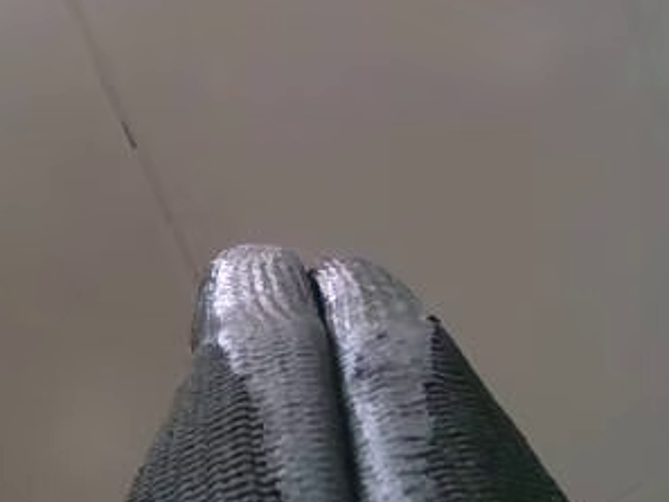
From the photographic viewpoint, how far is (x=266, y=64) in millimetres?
211

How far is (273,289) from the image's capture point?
3.10 inches

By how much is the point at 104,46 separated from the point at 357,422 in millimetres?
151

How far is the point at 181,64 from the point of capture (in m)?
0.20

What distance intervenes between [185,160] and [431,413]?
0.15 meters

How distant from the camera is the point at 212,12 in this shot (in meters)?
0.20

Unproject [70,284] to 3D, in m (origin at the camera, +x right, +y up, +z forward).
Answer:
(-0.061, -0.008, 0.208)

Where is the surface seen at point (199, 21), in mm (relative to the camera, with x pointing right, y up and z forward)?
(-31, 52, 203)

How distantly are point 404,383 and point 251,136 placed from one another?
5.93 inches

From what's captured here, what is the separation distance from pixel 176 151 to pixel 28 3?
0.05 metres

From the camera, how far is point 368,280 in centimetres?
8.3

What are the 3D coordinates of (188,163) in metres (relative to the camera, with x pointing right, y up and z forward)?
(-0.034, 0.021, 0.210)

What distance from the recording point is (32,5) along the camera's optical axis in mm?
190

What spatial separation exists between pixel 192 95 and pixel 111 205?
0.103 feet

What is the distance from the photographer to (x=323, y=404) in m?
0.07

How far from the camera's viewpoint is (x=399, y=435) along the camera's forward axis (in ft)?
0.22

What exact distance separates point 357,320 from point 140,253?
0.469ft

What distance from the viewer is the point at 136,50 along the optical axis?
0.20 m
